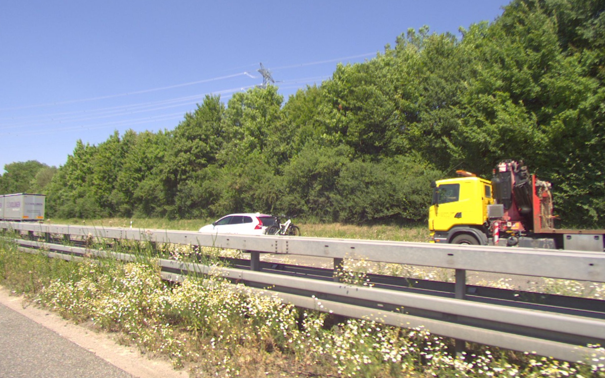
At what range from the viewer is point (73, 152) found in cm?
6657

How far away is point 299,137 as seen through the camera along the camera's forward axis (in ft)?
124

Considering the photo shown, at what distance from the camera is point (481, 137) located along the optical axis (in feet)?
74.1

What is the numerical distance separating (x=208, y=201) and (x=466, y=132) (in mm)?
26233

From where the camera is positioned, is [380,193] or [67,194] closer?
[380,193]

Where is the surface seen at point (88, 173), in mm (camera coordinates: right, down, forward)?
(-35327, -2469, 64333)

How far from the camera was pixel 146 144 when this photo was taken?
54.4 m

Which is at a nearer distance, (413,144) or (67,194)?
(413,144)

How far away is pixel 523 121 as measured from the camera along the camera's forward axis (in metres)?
21.2

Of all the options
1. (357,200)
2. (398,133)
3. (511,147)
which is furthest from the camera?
(398,133)

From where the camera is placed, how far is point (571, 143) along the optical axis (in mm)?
20981

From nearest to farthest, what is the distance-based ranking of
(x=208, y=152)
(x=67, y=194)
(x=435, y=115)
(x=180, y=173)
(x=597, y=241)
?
(x=597, y=241) → (x=435, y=115) → (x=180, y=173) → (x=208, y=152) → (x=67, y=194)

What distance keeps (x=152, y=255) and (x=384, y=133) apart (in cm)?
2462

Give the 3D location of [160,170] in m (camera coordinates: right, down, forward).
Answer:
(-16.30, -2.07, 45.17)

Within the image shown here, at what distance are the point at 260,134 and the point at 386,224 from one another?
821 inches

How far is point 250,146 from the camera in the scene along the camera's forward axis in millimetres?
43469

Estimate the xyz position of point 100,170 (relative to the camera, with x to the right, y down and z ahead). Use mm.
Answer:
(-29875, -2663, 57868)

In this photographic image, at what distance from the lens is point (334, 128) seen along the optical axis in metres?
34.6

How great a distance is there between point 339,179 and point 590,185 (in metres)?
19.5

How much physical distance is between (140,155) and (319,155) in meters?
29.7

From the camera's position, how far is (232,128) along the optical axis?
1991 inches

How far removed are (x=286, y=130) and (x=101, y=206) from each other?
35.1 metres

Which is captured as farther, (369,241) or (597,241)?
(597,241)
